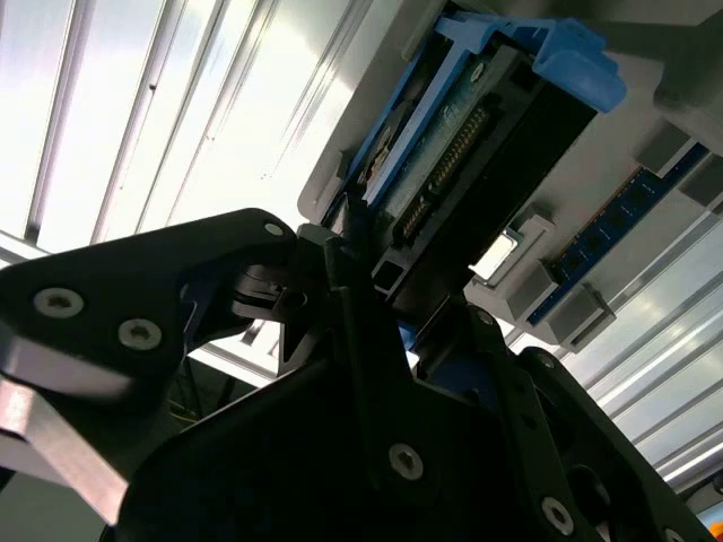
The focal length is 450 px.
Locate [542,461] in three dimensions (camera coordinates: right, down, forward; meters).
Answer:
(0.031, 0.033, 0.076)

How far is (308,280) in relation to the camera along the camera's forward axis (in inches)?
4.34

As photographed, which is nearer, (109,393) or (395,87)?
(109,393)

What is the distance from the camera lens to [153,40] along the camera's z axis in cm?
23.3

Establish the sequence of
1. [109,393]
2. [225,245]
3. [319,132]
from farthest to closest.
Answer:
[319,132] > [225,245] > [109,393]

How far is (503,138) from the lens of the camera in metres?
0.093

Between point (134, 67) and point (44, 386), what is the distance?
0.755 ft

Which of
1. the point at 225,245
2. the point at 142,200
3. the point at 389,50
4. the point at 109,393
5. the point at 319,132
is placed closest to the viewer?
the point at 109,393

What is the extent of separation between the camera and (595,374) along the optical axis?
1.103 ft

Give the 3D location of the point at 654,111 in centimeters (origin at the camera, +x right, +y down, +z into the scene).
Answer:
(15.3, -8.2, 23.0)

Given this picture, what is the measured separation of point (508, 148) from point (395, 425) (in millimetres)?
61

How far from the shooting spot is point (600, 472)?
0.092 metres

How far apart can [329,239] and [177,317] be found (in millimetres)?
55

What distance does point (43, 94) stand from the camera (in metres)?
0.250

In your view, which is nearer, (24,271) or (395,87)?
(24,271)

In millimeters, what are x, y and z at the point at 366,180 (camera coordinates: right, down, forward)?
(3, -37, 188)

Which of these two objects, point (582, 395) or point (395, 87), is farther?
point (395, 87)

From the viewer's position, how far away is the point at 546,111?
0.293 ft

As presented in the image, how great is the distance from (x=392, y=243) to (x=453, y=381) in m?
0.038

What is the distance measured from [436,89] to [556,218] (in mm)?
159

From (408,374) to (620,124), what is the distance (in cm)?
22.1

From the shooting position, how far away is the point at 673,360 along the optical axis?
0.324 m

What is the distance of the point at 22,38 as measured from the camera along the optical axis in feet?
0.772
